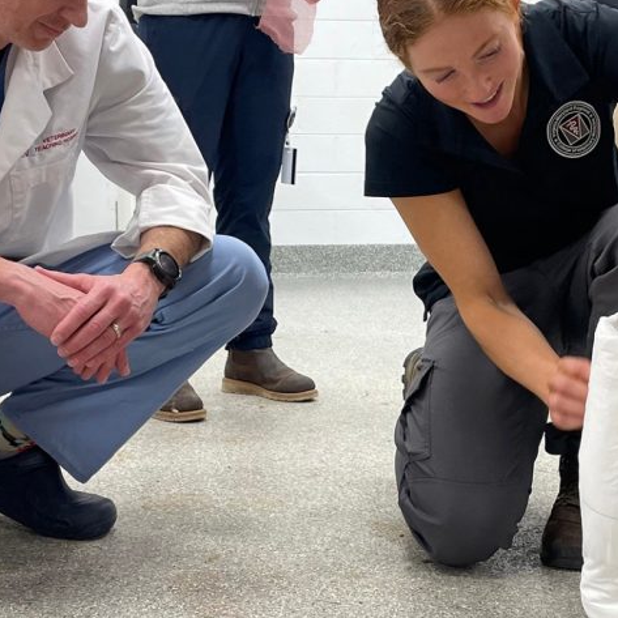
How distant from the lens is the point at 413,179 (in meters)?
1.58

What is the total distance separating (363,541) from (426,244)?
43 cm

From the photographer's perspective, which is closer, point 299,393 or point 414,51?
point 414,51

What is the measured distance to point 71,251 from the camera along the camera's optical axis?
1679 mm

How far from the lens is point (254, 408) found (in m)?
2.46

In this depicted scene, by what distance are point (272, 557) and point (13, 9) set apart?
31.3 inches

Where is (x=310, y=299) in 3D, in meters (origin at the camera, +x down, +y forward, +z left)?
(-0.03, 3.97, 0.00)

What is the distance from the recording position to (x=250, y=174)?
2445mm

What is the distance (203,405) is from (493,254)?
881mm

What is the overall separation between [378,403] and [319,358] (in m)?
0.49

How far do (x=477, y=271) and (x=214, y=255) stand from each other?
0.39 m

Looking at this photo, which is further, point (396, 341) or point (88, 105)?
point (396, 341)

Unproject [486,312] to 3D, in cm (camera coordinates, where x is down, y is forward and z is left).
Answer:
(0, 154, -23)

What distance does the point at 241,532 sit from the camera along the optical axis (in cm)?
170

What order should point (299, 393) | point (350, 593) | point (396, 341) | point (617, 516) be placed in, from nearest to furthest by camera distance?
point (617, 516), point (350, 593), point (299, 393), point (396, 341)

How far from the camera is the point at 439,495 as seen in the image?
159cm

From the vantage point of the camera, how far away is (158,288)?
1572 millimetres

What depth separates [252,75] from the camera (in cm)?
239

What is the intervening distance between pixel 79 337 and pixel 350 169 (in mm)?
3273

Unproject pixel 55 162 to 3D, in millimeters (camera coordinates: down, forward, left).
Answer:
(-203, 1618, 353)

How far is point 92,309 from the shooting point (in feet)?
4.76

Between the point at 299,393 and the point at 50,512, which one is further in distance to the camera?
the point at 299,393

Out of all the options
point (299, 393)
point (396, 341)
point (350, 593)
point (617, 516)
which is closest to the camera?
point (617, 516)
